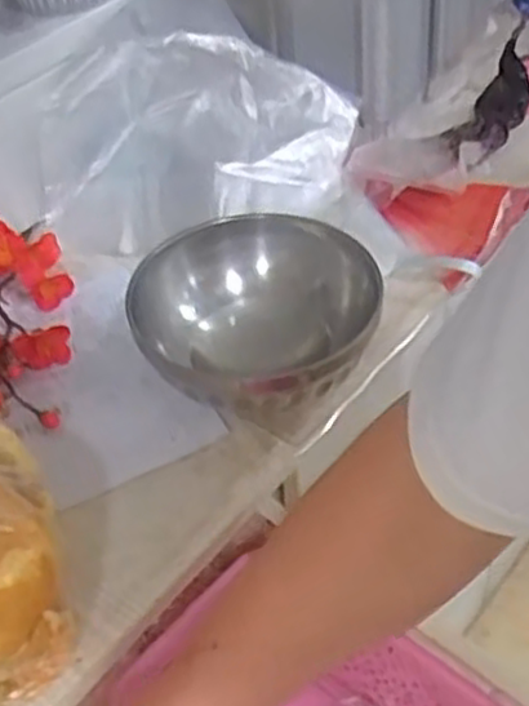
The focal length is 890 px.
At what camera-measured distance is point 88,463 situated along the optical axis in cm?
60.3

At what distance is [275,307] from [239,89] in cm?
23.3

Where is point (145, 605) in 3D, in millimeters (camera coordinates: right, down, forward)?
(-71, 152, 530)

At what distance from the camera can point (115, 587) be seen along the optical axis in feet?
1.765

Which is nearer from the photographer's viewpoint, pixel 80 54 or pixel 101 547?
pixel 101 547

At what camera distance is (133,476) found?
1.954 ft

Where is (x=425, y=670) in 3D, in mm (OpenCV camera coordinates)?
(105, 209, 583)

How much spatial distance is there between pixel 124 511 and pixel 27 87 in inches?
14.56

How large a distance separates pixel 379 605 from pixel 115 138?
51.8cm

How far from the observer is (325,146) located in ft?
2.518

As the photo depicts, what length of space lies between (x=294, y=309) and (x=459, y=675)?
0.873ft

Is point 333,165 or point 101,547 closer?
point 101,547

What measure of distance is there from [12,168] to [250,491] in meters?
0.354

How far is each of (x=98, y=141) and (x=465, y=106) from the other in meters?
0.393

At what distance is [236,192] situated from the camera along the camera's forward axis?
76.0cm

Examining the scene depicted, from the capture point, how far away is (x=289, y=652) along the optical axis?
1.456 ft

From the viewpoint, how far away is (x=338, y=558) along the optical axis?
431 mm

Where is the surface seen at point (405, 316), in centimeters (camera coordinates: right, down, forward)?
(11.0, -2.8, 70.0)

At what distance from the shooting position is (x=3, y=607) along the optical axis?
448 millimetres

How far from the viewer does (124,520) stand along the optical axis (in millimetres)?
575
